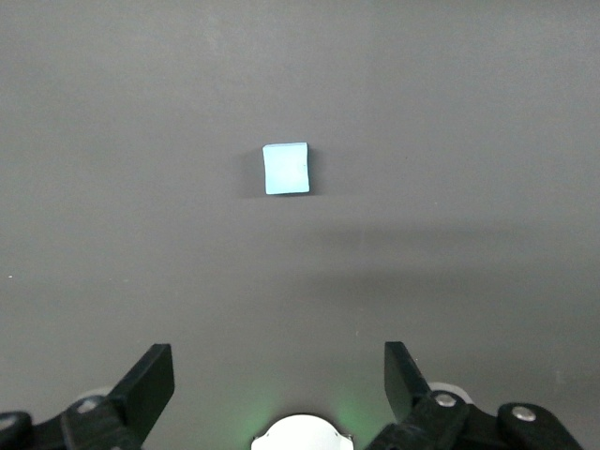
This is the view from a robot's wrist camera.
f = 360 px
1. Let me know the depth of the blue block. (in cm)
Around 47.5 cm
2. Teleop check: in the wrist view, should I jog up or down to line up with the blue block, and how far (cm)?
12.5 cm up
